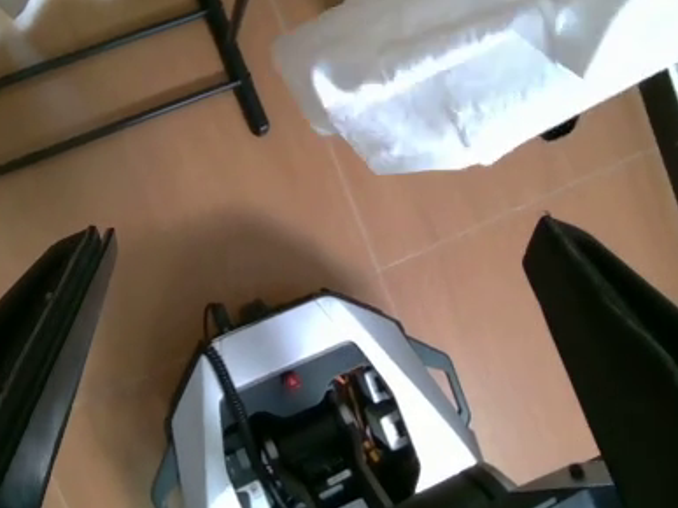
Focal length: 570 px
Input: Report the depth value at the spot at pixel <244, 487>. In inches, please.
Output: about 40.1 in
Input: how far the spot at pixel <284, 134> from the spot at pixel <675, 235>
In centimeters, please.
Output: about 106.2 cm
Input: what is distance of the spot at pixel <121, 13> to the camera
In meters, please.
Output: about 1.183 m
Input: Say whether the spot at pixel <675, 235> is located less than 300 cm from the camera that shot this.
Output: yes
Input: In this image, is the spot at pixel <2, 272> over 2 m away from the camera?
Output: no
